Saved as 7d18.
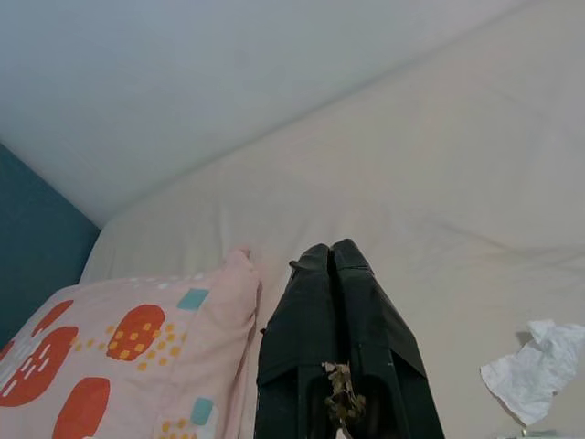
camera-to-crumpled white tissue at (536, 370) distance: 32.0 cm
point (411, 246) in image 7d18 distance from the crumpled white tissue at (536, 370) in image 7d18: 19.3 cm
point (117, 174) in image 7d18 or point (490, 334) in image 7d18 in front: Point (490, 334) in image 7d18
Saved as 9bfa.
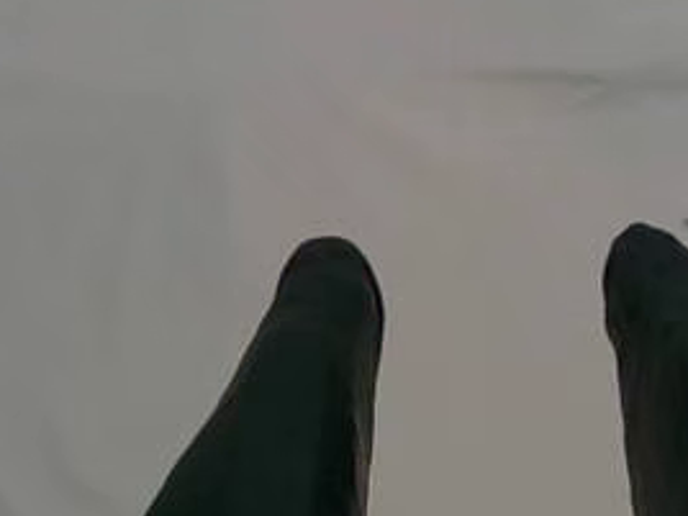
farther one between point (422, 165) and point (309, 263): Point (422, 165)
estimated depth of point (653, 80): 53.0 cm
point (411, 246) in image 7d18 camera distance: 47.6 cm
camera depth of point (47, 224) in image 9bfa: 60.7 cm
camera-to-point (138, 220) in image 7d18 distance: 85.5 cm
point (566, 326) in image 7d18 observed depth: 33.4 cm
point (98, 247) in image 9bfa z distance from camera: 58.6 cm
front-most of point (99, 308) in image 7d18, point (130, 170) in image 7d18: Point (99, 308) in image 7d18
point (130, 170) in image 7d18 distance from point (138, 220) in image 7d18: 12.4 cm
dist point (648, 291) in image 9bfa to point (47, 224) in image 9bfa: 55.3 cm
